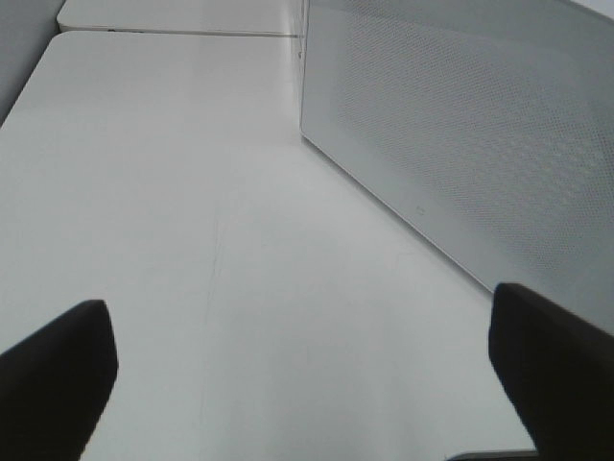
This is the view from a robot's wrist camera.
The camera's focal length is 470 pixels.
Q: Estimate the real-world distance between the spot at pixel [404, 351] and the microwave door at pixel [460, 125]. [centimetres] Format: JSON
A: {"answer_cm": 18.4}
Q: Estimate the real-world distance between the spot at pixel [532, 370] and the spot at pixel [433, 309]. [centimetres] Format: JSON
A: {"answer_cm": 31.7}
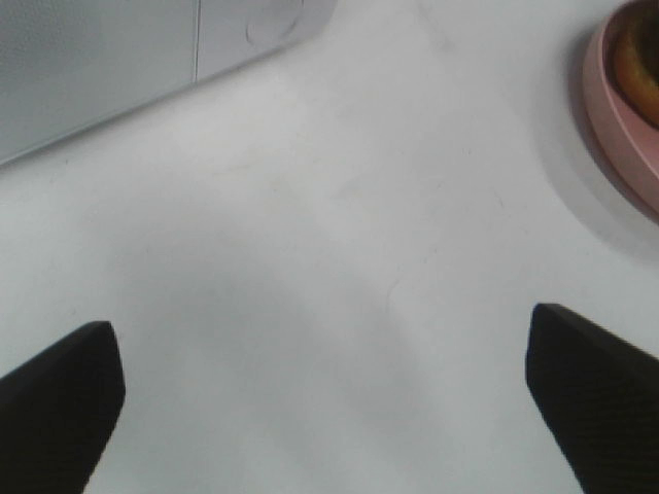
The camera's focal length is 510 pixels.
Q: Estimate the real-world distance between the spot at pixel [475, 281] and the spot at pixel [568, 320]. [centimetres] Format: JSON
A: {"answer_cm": 20.9}
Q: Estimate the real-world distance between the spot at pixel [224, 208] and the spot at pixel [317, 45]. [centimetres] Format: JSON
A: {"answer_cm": 13.5}
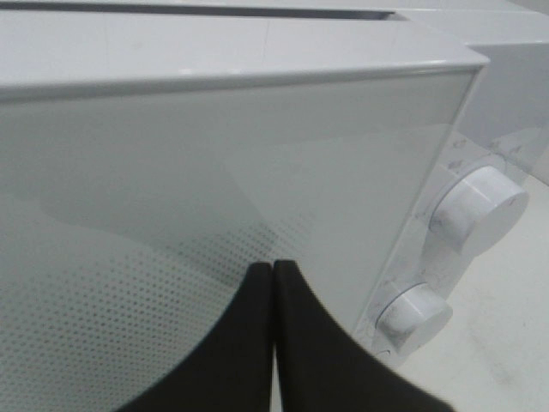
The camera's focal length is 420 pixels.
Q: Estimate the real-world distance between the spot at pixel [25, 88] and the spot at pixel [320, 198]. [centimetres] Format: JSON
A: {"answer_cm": 7.7}
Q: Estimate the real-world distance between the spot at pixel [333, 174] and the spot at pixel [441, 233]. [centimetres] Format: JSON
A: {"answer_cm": 8.2}
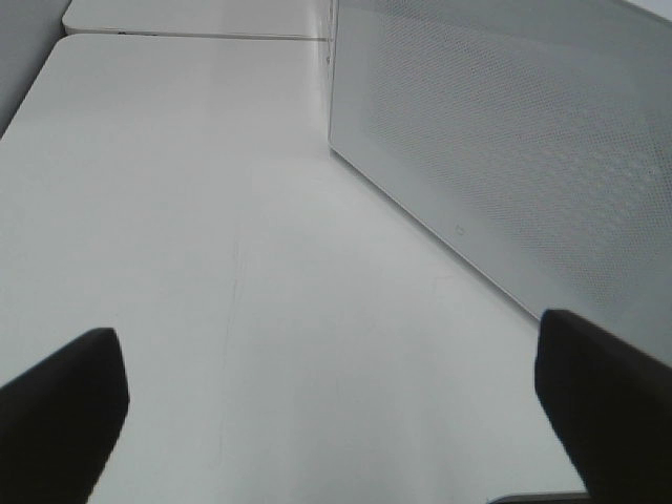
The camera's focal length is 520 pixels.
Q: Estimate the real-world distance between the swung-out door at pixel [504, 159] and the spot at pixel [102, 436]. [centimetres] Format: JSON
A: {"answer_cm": 32.2}
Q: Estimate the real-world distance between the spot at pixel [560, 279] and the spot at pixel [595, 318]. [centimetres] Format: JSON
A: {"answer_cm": 3.5}
